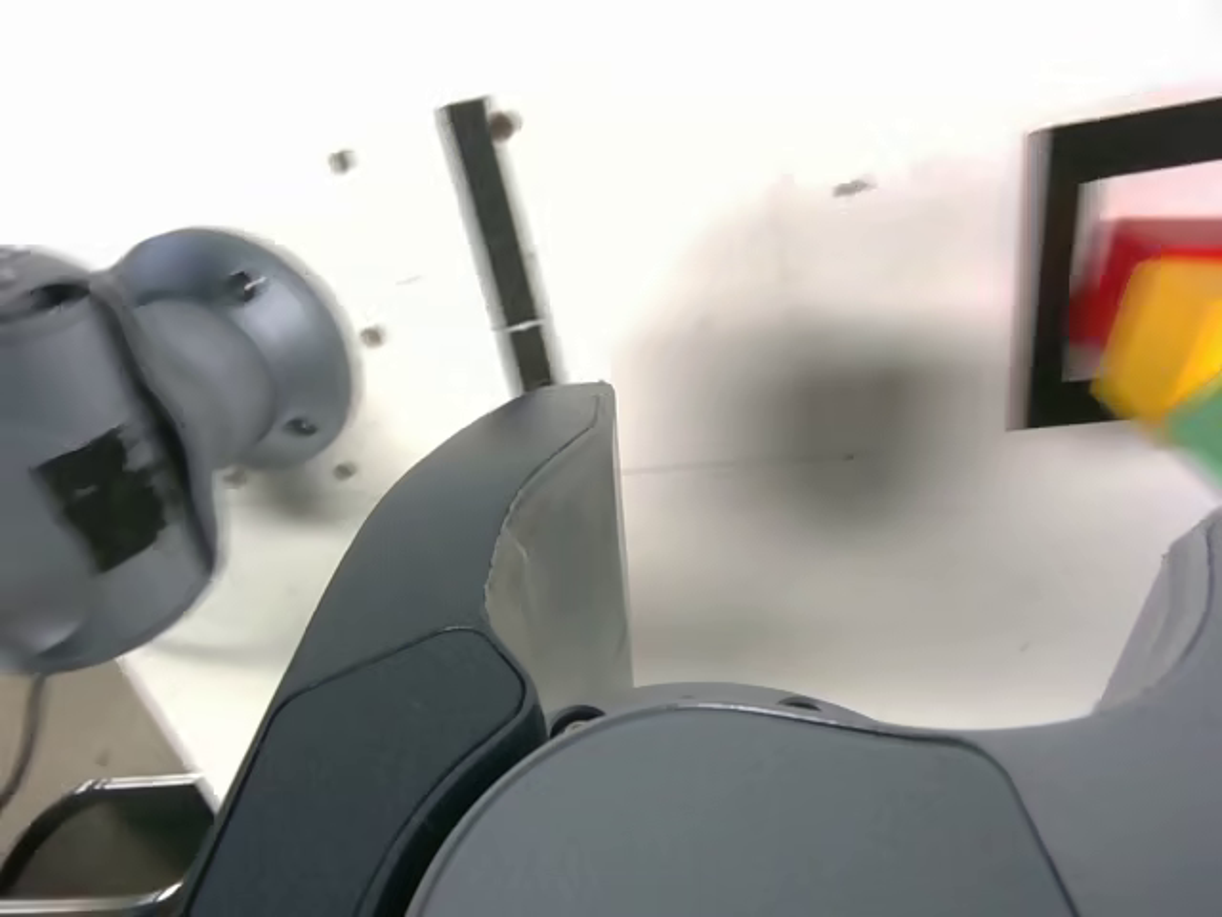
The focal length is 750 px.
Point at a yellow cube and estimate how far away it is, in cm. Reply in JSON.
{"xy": [1165, 344], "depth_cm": 20.2}
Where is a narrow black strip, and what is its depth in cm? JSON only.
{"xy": [493, 237], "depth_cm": 27.4}
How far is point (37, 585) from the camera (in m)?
0.203
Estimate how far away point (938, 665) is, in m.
0.340
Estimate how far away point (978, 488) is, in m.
0.293
